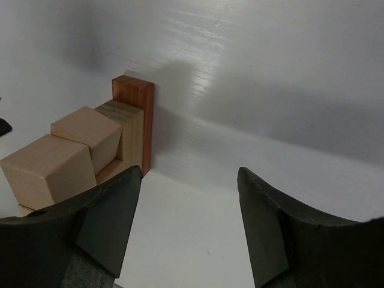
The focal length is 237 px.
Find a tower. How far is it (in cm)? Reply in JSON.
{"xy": [97, 145], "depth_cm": 13.6}
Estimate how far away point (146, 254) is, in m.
0.317
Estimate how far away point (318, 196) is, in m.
0.184
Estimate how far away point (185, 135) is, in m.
0.198
